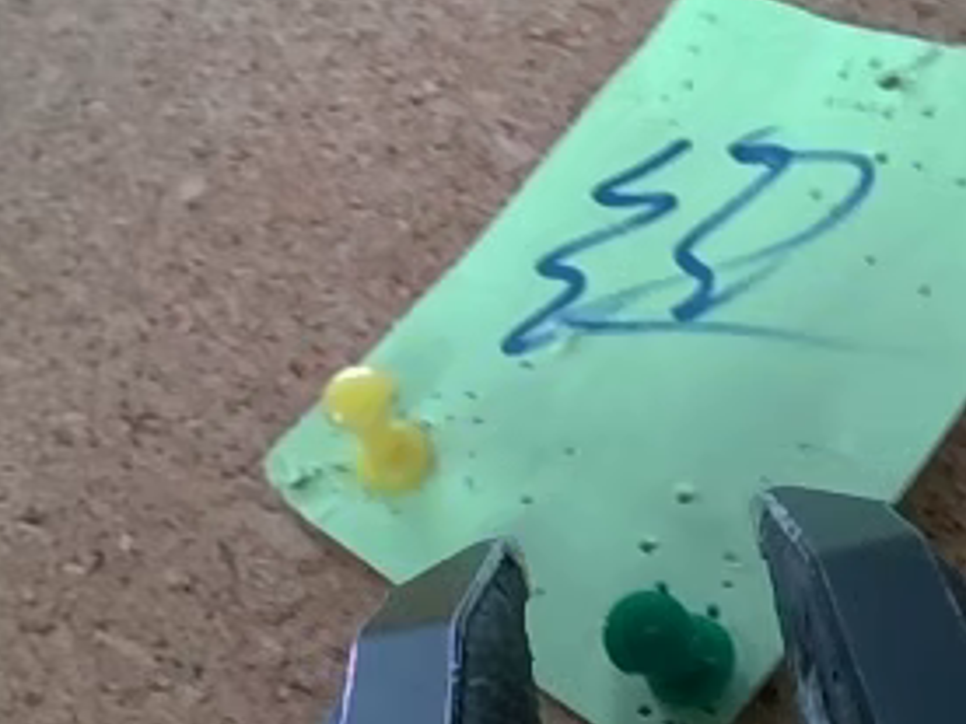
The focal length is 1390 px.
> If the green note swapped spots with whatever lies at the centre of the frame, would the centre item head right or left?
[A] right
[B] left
[A]
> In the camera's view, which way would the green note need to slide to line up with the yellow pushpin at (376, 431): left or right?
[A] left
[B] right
[A]
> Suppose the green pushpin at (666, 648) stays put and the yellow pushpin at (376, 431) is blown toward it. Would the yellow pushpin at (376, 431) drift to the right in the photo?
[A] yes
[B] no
[A]
